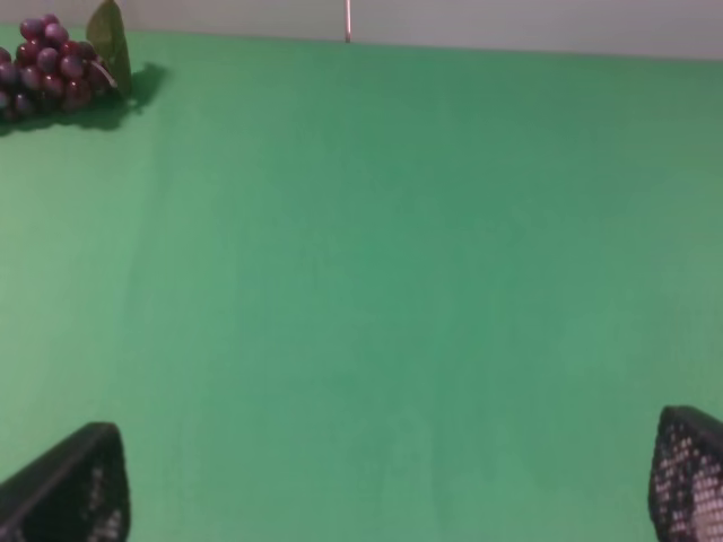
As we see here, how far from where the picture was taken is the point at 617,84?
61.2cm

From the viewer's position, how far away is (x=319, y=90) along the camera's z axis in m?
0.604

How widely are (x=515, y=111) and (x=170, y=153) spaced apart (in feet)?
0.947

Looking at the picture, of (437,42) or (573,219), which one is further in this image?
(437,42)

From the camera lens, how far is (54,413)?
405 mm

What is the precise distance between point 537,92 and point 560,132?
5.6 centimetres

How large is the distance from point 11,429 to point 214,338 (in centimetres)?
12.4

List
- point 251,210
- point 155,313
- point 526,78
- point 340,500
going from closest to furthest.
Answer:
point 340,500
point 155,313
point 251,210
point 526,78

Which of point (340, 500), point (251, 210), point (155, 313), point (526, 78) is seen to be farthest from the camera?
point (526, 78)

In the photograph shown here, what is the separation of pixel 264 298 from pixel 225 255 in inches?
1.92

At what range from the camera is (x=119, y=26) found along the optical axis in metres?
0.550

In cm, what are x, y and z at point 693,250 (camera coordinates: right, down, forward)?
(23.1, -1.5, 48.9)

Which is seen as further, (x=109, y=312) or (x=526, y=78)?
(x=526, y=78)

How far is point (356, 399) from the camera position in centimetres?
41.2

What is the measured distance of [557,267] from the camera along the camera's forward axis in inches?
18.84

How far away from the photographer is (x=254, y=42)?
0.650 meters

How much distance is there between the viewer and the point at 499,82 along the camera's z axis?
612 mm

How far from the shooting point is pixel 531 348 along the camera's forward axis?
1.430 ft

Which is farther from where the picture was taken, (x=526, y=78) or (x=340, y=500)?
(x=526, y=78)

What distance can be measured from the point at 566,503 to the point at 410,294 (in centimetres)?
16.1

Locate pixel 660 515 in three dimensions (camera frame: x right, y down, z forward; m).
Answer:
(0.048, 0.039, 0.112)

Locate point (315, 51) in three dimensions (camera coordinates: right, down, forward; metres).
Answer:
(-0.045, -0.205, 0.642)

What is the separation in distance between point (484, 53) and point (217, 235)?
1.028 feet
